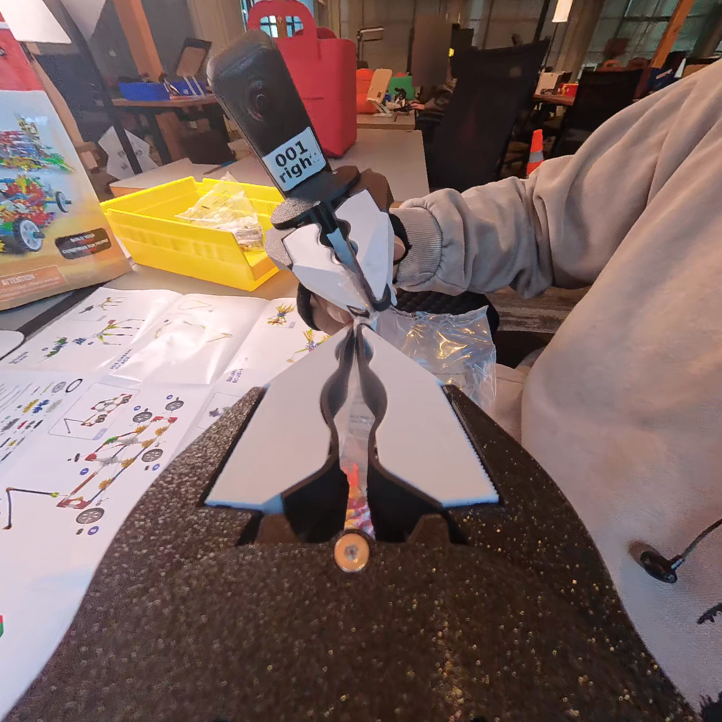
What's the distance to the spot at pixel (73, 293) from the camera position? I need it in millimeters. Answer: 491 mm
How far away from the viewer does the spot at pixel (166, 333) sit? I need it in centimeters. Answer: 40.7 cm
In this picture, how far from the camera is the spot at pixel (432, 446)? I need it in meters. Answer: 0.076 m
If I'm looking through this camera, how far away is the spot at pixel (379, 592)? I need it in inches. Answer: 1.9 in
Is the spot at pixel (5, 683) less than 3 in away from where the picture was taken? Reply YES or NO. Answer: NO
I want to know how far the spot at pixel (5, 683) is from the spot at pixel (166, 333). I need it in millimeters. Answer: 327 mm
